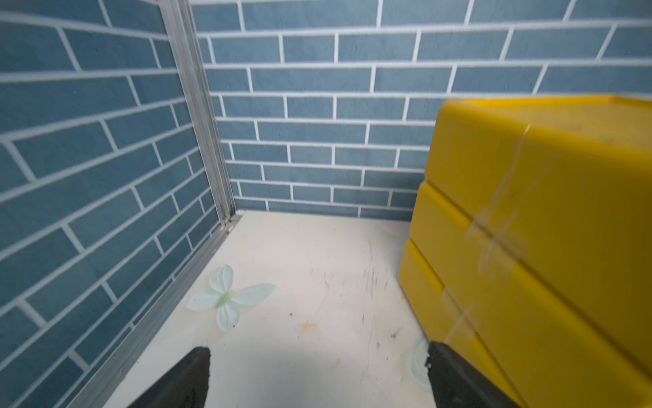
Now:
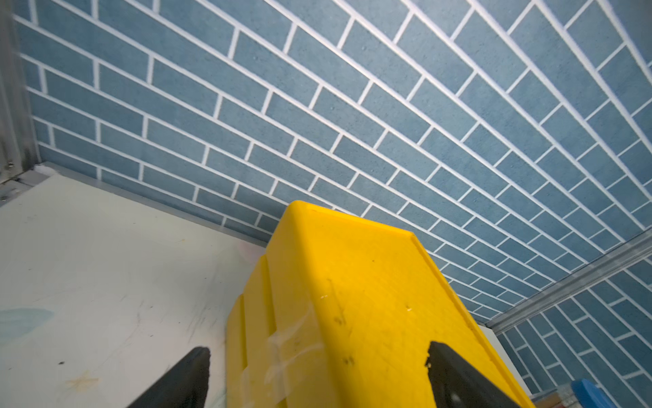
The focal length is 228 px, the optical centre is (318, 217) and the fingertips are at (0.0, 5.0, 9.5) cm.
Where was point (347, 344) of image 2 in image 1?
[595, 134]
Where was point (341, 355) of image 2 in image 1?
[595, 142]
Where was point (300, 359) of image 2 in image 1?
[526, 203]
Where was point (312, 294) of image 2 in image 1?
[515, 134]
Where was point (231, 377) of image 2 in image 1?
[426, 313]
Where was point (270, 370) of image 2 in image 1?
[483, 254]
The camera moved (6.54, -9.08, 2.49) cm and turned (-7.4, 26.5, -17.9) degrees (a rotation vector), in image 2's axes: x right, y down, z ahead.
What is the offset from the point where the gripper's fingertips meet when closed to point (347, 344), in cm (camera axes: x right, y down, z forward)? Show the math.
Same point in image 1: (595, 134)
Lens distortion: small, but non-square pixels can throw off triangulation
Depth ≈ 13.7 cm
Right of the camera ≈ 1.8 cm
Down from the camera ≈ 7.1 cm
Offset = (right, down, depth) - fingertips = (1.8, 7.1, 13.7) - (0.0, 5.0, 9.5) = (1.8, 2.1, 4.2) cm
Between the fingers? no
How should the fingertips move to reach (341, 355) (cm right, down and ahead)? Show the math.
Same point in image 1: (595, 142)
Lens distortion: small, but non-square pixels can throw off triangulation
Depth ≈ 13.1 cm
Right of the camera ≈ 1.3 cm
Down from the camera ≈ 7.3 cm
Offset = (right, down, depth) - fingertips = (1.3, 7.3, 13.1) - (0.0, 5.0, 9.5) = (1.3, 2.3, 3.6) cm
Between the fingers? no
